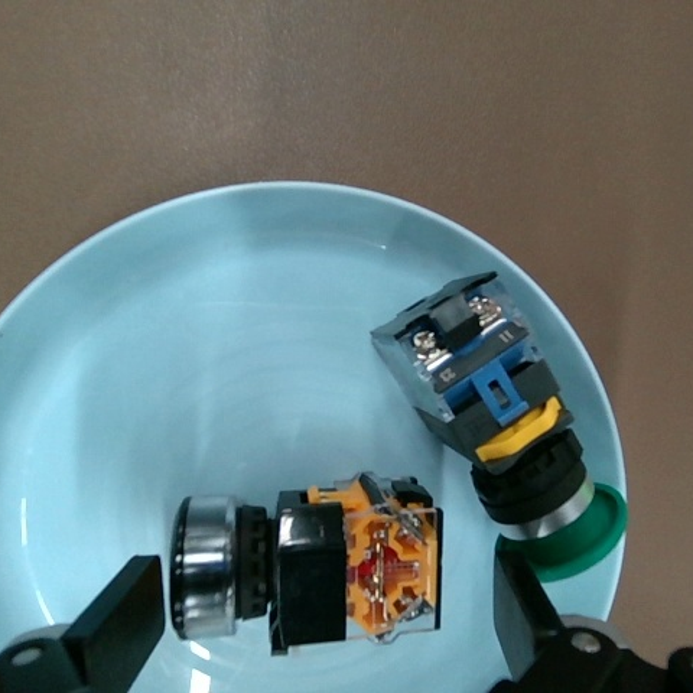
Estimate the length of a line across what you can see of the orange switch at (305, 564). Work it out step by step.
Real size ~ 6.6 cm
Endpoints: (170, 581), (441, 549)
Apparent size = sqrt((441 - 170)**2 + (581 - 549)**2) = 273 px
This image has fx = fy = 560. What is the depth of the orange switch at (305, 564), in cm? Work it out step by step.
Depth = focal length * real size / apparent size = 560 * 6.6 / 273 = 13.5 cm
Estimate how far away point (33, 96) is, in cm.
15.1
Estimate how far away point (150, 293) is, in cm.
15.3
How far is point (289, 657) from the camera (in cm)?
16.9
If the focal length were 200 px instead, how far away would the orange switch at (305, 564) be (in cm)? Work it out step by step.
Depth = focal length * real size / apparent size = 200 * 6.6 / 273 = 4.8 cm
